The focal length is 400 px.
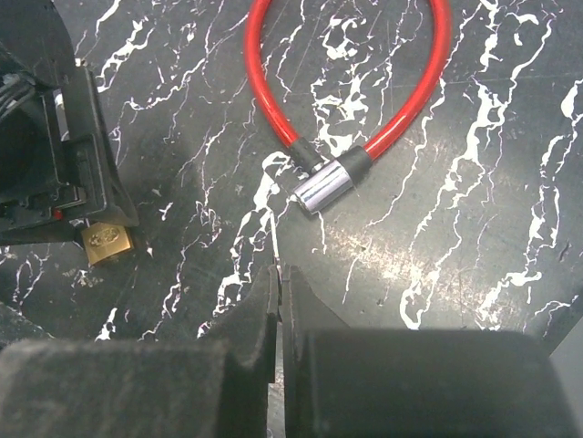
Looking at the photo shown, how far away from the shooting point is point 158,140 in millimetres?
340

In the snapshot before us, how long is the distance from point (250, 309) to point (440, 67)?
279mm

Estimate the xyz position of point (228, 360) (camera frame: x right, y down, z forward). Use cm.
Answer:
(-0.6, 1.4, 3.9)

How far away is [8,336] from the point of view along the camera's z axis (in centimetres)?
32.3

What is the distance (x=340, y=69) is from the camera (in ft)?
1.082

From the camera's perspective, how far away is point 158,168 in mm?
334

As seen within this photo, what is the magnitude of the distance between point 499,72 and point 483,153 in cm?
6.9

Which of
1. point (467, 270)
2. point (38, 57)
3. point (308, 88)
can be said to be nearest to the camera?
point (38, 57)

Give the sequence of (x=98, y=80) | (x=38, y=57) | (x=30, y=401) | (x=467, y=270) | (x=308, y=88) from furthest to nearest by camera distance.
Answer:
(x=98, y=80) > (x=308, y=88) > (x=467, y=270) > (x=38, y=57) > (x=30, y=401)

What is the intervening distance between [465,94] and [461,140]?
0.129 ft

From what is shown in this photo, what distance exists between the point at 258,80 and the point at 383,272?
0.600 ft

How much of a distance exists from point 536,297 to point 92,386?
30.1 cm

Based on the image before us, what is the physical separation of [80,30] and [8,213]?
23.4 cm

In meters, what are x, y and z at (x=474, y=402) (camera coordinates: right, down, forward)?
(0.017, 0.017, 0.036)

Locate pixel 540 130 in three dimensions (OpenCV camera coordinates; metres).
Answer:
(0.186, -0.066, 0.295)

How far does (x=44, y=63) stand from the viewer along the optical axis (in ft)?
0.525

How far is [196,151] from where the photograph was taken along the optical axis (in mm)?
332

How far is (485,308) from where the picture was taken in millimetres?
272

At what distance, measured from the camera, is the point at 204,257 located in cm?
31.0

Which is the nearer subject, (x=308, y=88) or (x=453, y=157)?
(x=453, y=157)

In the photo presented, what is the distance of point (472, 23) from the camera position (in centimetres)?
32.2

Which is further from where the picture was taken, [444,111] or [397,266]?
[444,111]

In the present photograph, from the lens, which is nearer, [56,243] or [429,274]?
[429,274]
